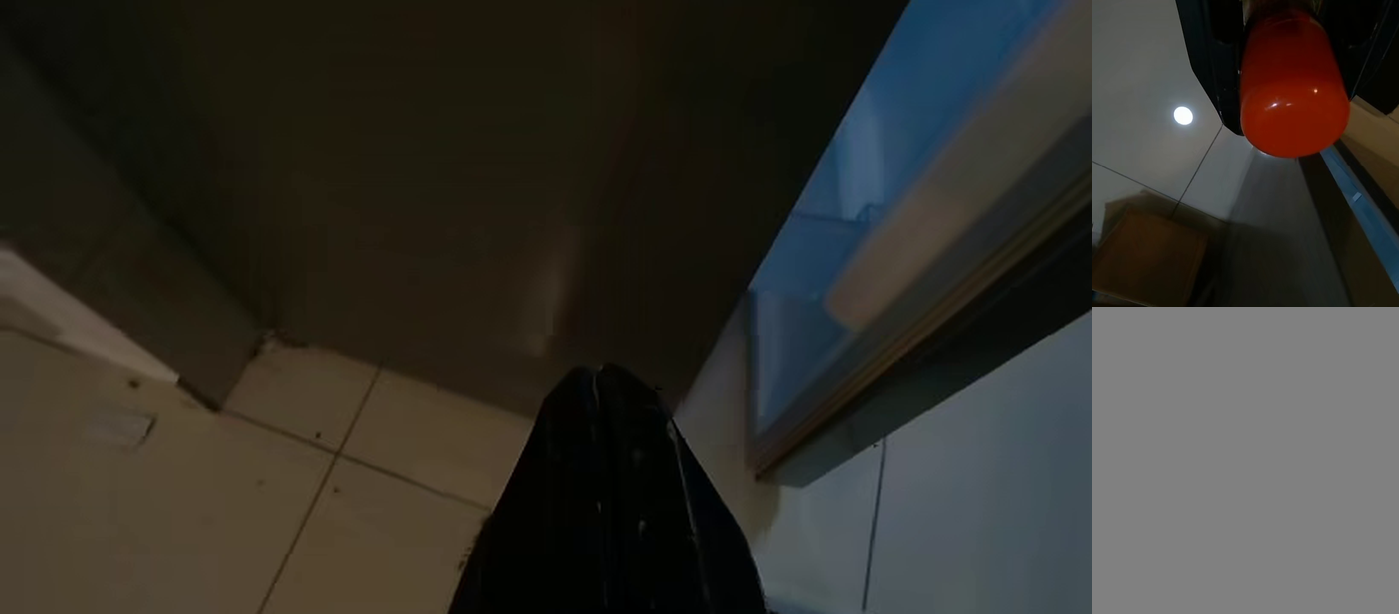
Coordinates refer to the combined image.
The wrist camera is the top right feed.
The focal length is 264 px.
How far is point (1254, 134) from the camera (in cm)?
6.5
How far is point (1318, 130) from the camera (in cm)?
6.3
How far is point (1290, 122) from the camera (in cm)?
6.2
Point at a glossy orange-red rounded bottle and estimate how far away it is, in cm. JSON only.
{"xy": [1294, 82], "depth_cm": 5.7}
